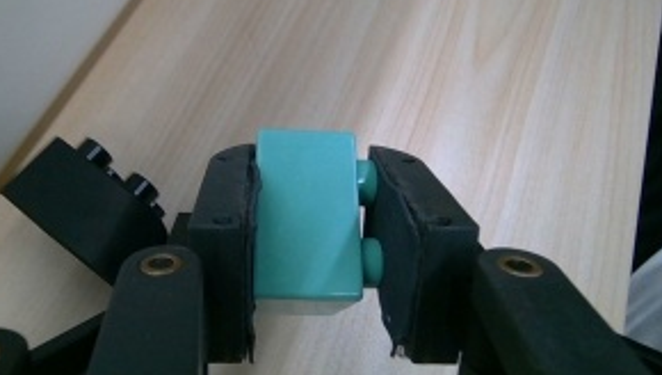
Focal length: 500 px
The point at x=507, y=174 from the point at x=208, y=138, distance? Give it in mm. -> 101 millimetres.
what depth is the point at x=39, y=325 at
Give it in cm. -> 13 centimetres.
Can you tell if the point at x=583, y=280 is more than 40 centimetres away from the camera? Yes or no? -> No.
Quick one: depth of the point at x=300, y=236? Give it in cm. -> 8 centimetres.
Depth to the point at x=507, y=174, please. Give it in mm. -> 175 millimetres.
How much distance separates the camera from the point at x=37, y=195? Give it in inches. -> 4 inches.
